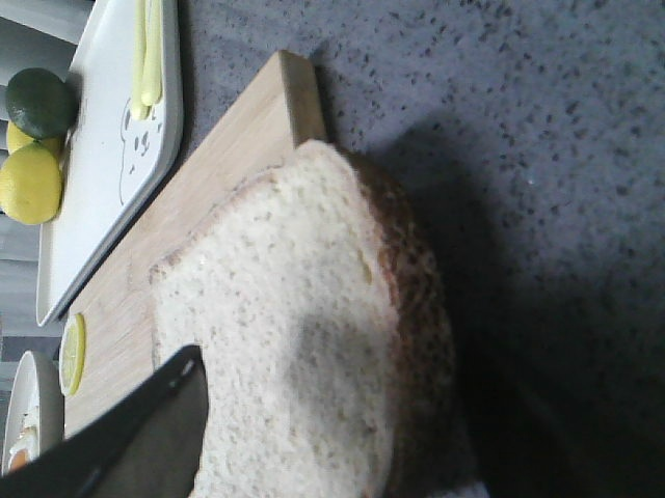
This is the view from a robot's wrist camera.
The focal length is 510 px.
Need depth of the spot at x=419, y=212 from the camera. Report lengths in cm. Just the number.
15.2

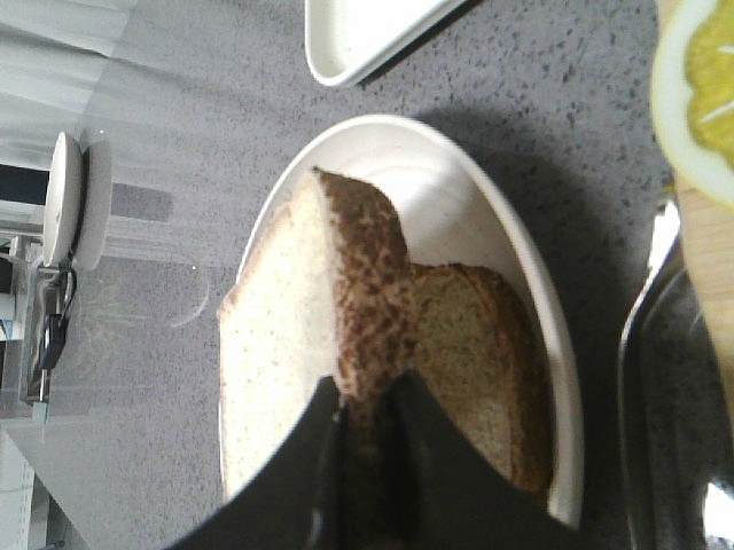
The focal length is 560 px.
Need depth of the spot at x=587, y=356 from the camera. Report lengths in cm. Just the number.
14.6

